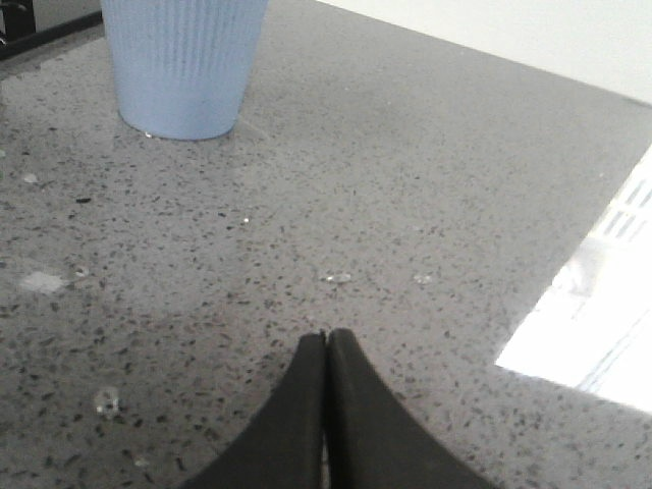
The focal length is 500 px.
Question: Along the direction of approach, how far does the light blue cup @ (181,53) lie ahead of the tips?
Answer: Approx. 0.118 m.

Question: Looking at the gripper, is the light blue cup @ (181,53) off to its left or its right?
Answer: Left.

